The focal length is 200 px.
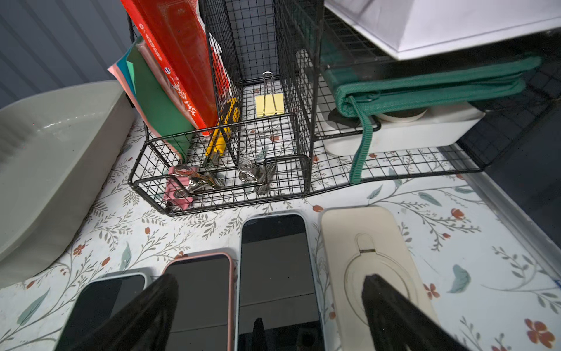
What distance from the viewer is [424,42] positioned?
0.121 meters

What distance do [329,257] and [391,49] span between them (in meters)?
0.174

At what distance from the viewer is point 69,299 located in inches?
8.04

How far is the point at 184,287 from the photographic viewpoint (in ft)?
0.630

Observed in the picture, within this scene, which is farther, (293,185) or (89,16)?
(89,16)

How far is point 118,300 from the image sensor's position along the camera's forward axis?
0.191 metres

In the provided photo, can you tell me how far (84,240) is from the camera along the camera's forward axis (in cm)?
24.7

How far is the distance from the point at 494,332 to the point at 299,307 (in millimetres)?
149

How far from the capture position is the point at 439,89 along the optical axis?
177mm

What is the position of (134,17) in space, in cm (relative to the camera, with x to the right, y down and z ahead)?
(-15.0, -15.6, 21.4)

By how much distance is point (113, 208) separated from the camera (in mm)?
273

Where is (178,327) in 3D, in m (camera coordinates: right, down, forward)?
(-0.082, 0.128, 0.173)

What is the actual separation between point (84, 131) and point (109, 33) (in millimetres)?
188

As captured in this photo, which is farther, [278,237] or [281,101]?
[281,101]

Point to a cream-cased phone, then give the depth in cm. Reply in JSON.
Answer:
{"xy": [358, 243], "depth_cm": 20.3}

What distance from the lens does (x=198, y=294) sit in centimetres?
18.7

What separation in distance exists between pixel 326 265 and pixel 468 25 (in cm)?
19.5

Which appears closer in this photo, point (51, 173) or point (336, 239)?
point (336, 239)

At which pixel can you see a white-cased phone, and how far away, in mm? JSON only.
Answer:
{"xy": [276, 267], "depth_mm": 195}
